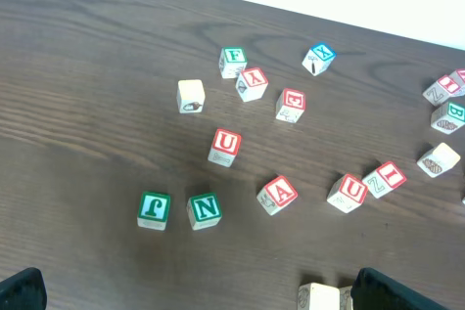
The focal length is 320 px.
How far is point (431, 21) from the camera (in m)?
0.529
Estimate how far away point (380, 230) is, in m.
0.386
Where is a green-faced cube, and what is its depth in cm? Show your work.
Location: (153, 212)
Endpoints: (150, 228), (156, 193)
Size in pixels = √((156 - 150)² + (228 - 193)²) = 36 px
True size ≈ 3.8 cm
Distance = focal length · true size / size in pixels = 320 · 3.8 / 36 = 33.8 cm
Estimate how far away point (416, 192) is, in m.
0.418
